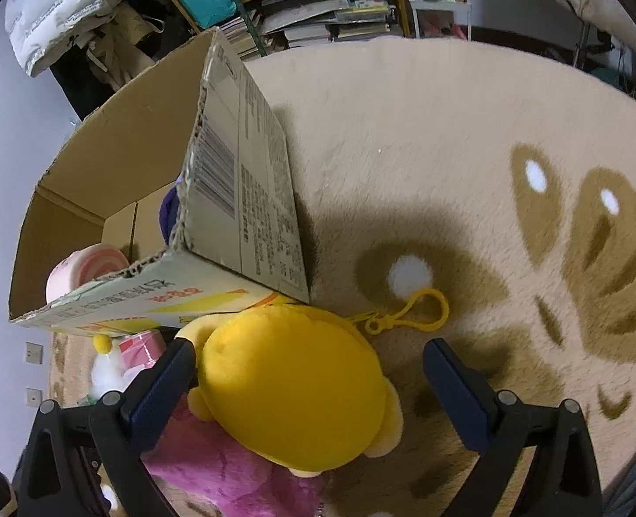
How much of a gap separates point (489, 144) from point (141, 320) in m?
0.258

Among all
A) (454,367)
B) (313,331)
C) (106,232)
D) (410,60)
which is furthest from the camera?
(106,232)

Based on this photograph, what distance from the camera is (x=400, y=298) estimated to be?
0.474 ft

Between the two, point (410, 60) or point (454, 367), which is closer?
point (454, 367)

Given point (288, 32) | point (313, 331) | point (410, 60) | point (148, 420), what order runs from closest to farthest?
point (148, 420) < point (313, 331) < point (410, 60) < point (288, 32)

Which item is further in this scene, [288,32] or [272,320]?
[288,32]

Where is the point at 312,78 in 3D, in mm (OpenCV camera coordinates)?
(-4, -186, 235)

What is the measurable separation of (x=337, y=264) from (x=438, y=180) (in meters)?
0.087

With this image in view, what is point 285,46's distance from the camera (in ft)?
2.405

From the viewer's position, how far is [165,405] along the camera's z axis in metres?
0.071

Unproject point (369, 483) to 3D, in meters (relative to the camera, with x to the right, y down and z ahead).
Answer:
(0.031, 0.129, 0.113)

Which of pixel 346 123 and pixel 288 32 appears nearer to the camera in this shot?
pixel 346 123

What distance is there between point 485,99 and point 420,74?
0.217 feet

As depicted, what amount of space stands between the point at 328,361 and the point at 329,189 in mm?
116

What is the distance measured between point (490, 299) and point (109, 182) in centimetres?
31.7

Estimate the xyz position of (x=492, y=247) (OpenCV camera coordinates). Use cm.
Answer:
(10.4, -0.7, 13.7)

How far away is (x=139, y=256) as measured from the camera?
0.209m

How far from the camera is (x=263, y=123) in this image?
0.145 meters

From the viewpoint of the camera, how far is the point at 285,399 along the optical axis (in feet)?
0.299

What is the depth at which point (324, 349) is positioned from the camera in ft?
0.352

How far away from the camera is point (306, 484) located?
0.329ft

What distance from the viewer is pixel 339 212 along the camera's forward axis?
172 millimetres

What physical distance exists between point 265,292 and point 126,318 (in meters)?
0.081
